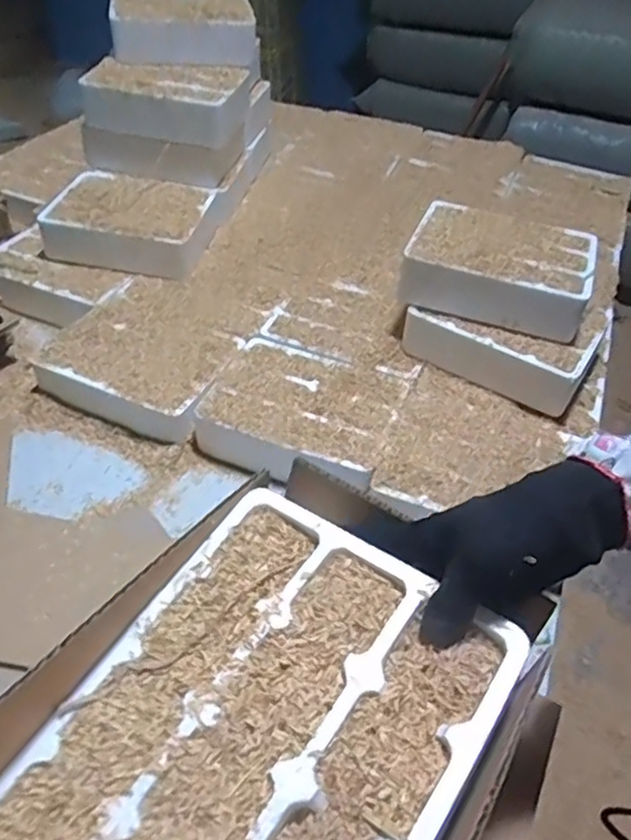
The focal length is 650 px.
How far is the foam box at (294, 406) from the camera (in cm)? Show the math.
Endpoints: (201, 399), (388, 431)
Real size ≈ 25.4 cm
Size in the image = √((388 - 201)² + (431 - 399)²) = 190 px
Distance from the camera = focal length · real size / size in the image = 650 · 25.4 / 190 = 86.9 cm
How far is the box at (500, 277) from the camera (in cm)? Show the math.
Endpoints: (406, 247), (592, 293)
Real size ≈ 27.0 cm
Size in the image = √((592 - 406)² + (293 - 247)²) = 192 px
Distance from the camera = focal length · real size / size in the image = 650 · 27.0 / 192 = 91.4 cm
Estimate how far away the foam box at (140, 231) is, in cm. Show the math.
Endpoints: (37, 218), (216, 231)
Real size ≈ 30.2 cm
Size in the image = √((216 - 37)² + (231 - 218)²) = 179 px
Distance from the camera = focal length · real size / size in the image = 650 · 30.2 / 179 = 109.7 cm
